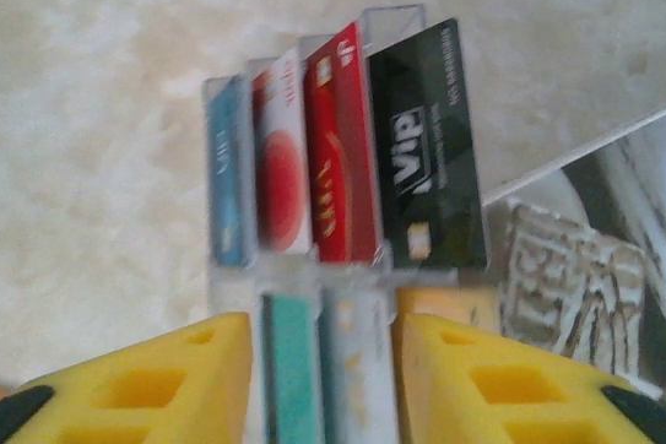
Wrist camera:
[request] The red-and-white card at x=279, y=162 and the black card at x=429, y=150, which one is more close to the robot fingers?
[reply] The black card
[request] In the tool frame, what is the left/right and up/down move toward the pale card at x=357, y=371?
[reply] Right 0.4in, down 2.9in
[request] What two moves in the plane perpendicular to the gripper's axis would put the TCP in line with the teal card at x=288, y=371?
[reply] Left 0.6in, down 3.5in
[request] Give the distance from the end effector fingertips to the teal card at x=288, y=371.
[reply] 4.4in
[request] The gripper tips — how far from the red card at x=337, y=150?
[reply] 3.9in
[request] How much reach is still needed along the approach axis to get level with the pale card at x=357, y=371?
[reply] 2.1in
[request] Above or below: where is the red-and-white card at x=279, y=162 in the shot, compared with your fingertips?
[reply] Above
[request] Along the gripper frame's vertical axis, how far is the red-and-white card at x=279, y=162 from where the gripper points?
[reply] Down 0.8in
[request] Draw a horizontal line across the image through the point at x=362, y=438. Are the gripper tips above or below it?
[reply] Above
